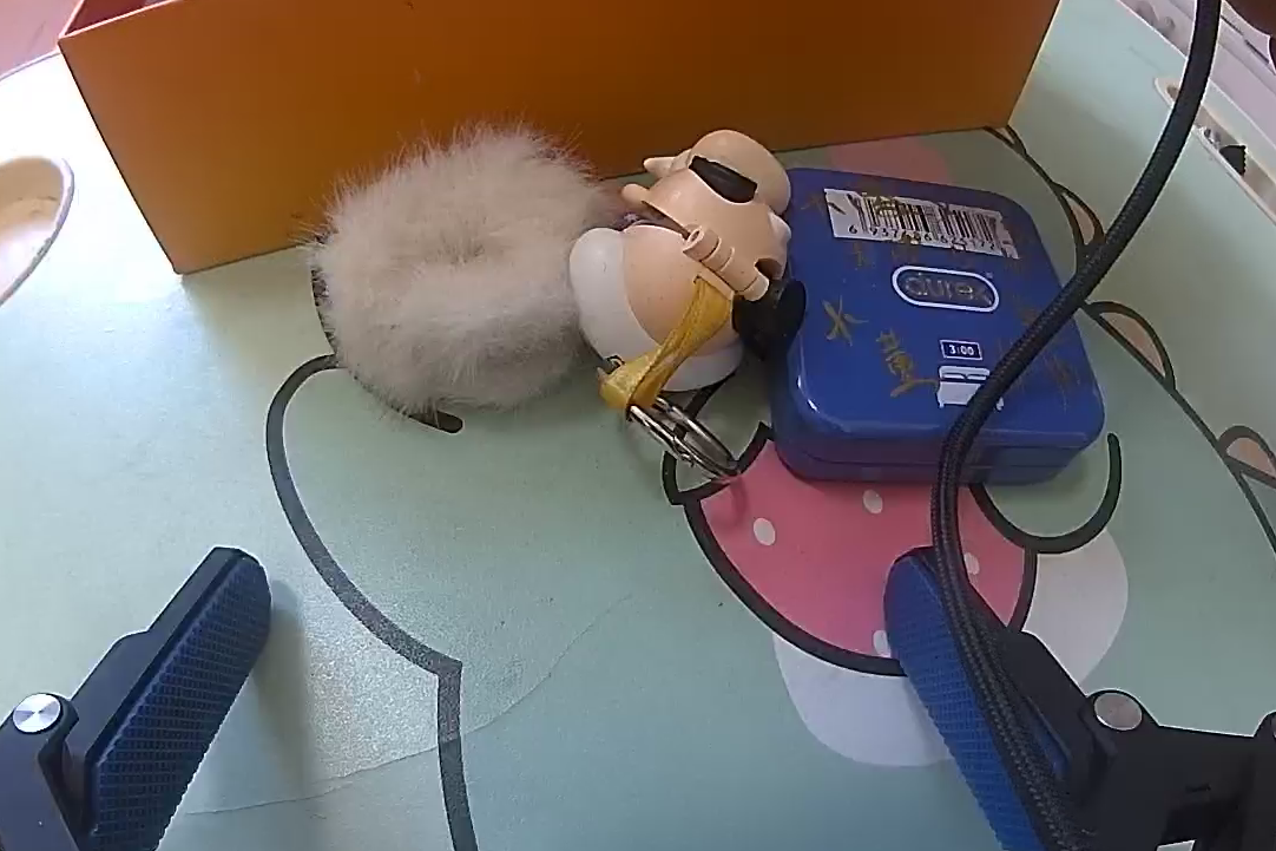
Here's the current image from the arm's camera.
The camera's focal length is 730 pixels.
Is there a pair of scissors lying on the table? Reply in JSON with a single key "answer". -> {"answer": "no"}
Could you estimate how far the pale green lap table @ (109, 489) is from the camera (cm)? Return JSON. -> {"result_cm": 12.2}
From where this photo was taken, how far away is the cream figure keychain @ (685, 276) (cm)? Return JSON. -> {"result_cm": 11.3}
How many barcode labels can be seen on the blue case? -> There is one barcode label on the blue case.
width of the white fluffy scrunchie @ (436, 276) (cm)? Return JSON. -> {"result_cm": 4.6}
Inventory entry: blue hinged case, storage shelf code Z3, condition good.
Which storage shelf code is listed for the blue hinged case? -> The blue hinged case is listed under shelf code Z3.
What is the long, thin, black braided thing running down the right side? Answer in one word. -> Cable
